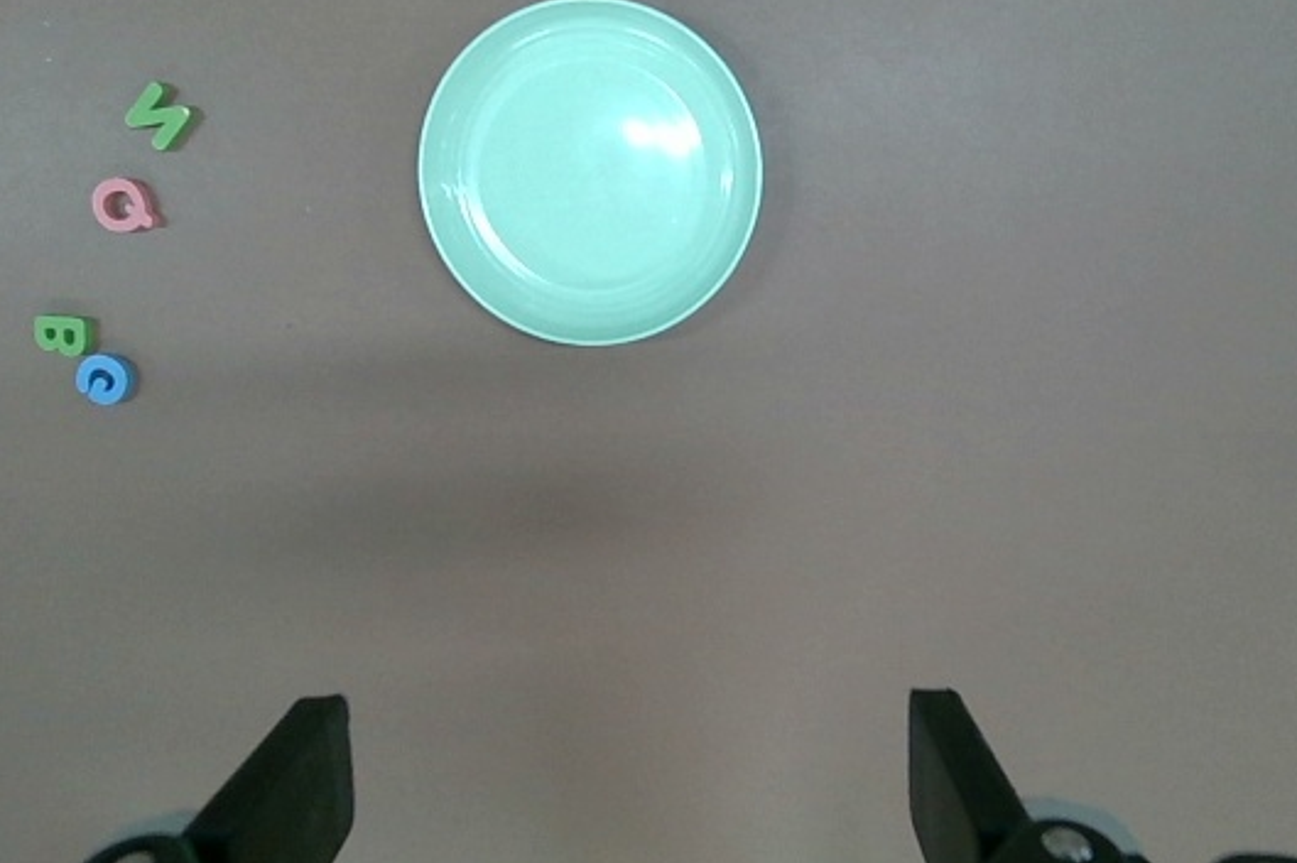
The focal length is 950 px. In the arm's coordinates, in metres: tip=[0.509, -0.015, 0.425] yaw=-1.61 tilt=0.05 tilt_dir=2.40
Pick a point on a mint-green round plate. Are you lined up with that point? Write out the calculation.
Mint-green round plate: pixel (592, 158)
Spot straight below the gripper: (691, 352)
Error right in the image ≈ -0.059 m
Error up in the image ≈ 0.118 m
Image right, in the arm's axes = (cos(yaw), sin(yaw)) = (cos(-1.61), sin(-1.61)) = (-0.039, -0.999)
Image up, in the arm's axes = (-sin(yaw), cos(yaw)) = (0.999, -0.039)
Move = error right × image right + error up × image up = -0.059 × (-0.039, -0.999) + 0.118 × (0.999, -0.039) = (0.120, 0.054) m
Target = tip + move = (0.509, -0.015) + (0.120, 0.054) = (0.629, 0.039) m
Distance to move = √(0.120² + 0.054²) = 0.132 m
Lined up (within 0.02 m)? 0.132 ≥ 0.02, so no
